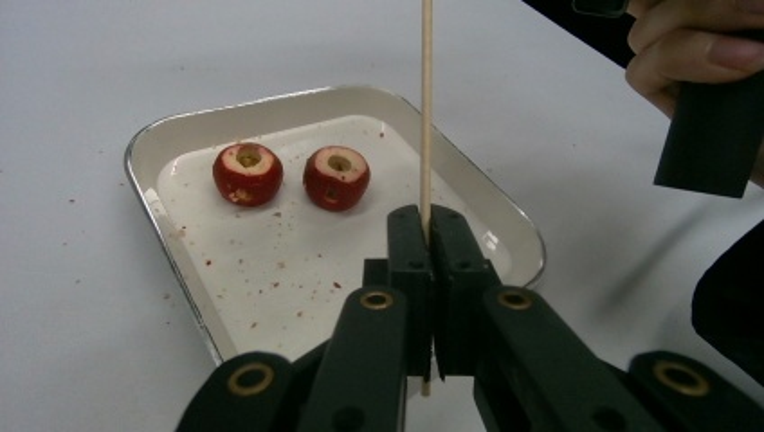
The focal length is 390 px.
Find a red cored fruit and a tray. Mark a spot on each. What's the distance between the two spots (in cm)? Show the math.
Red cored fruit: pixel (247, 170), depth ≈ 16.5 cm
Tray: pixel (265, 261), depth ≈ 15.9 cm
Gap in the image plane ≈ 3.9 cm
Depth gap = 16.5 - 15.9 = 0.6 cm
Distance = √(gap in the image plane² + depth gap²) = √(3.9² + 0.6²) = 3.9 cm
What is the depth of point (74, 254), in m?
0.144
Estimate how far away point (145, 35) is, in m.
0.244
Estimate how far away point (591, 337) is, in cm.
17.9
